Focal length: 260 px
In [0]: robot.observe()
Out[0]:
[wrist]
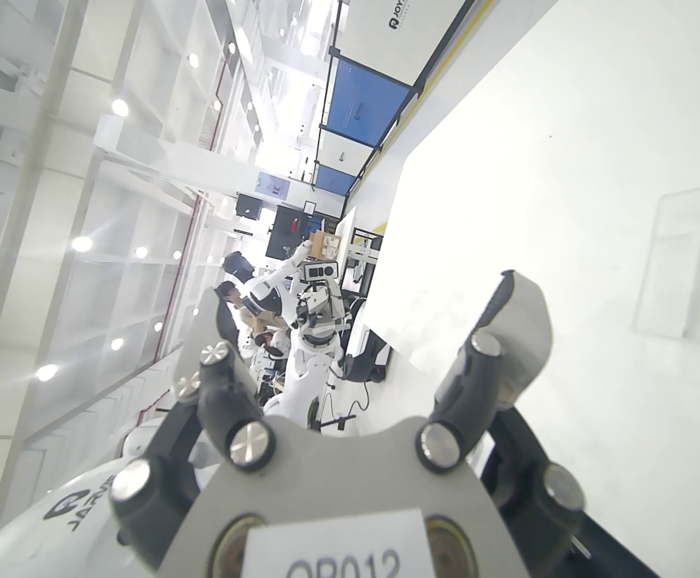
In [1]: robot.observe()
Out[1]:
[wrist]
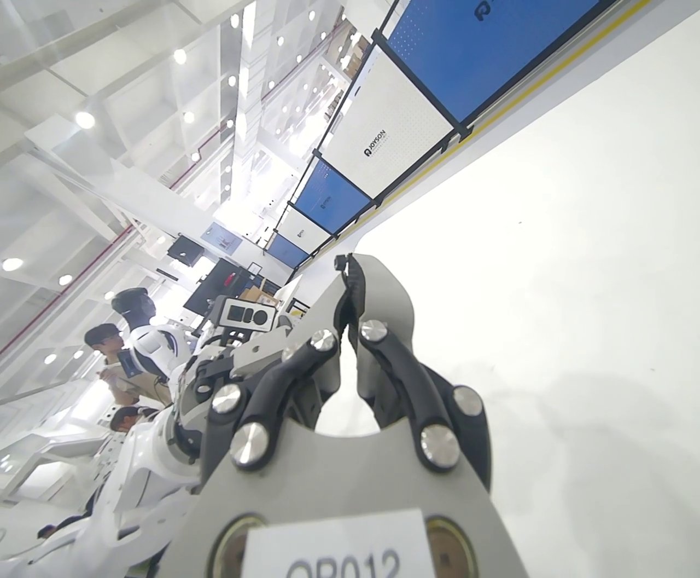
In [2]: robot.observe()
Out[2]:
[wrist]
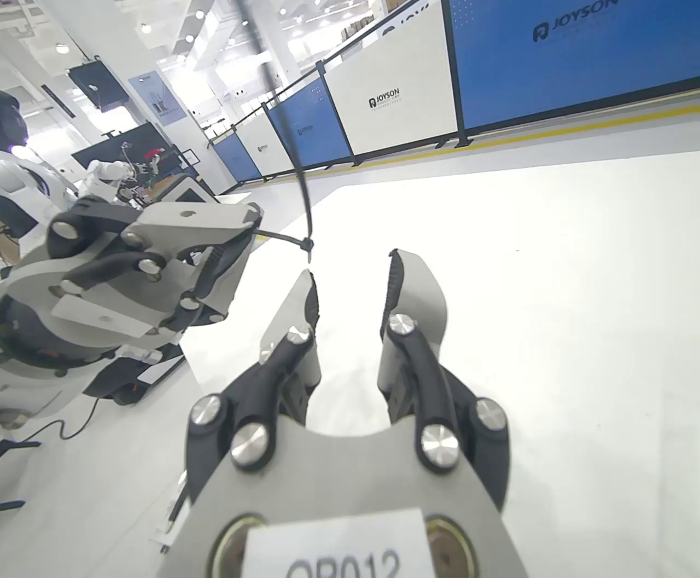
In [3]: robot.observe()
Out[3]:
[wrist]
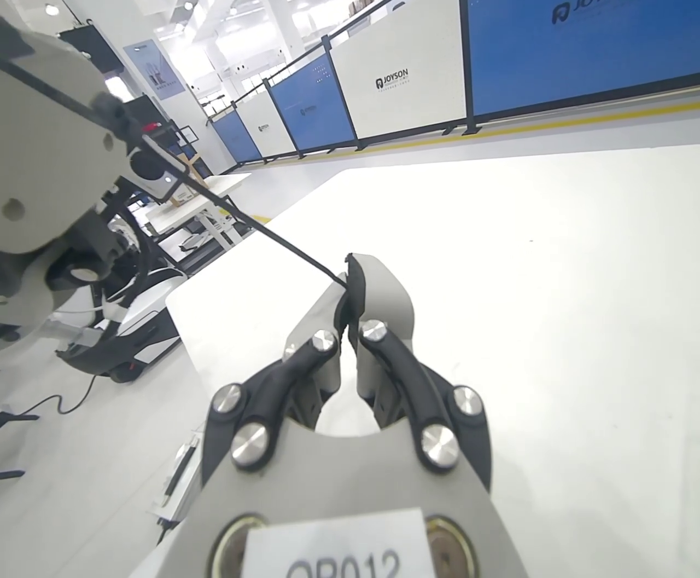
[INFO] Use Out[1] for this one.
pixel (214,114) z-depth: 20.5 ft.
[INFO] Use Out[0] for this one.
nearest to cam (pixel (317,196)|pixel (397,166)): Pixel (397,166).
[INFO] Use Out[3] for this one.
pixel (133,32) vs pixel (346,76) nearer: Pixel (346,76).
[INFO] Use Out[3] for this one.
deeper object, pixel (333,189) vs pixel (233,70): Pixel (233,70).
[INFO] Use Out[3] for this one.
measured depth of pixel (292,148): 12.9 ft.
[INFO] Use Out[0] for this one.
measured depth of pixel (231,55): 16.8 ft.
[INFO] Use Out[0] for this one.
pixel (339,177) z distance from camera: 17.5 ft.
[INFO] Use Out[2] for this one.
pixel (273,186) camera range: 13.1 ft.
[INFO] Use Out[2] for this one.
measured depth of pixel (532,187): 1.3 ft.
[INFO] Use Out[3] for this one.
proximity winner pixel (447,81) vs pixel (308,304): Pixel (308,304).
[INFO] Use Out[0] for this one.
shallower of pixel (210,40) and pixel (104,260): Pixel (104,260).
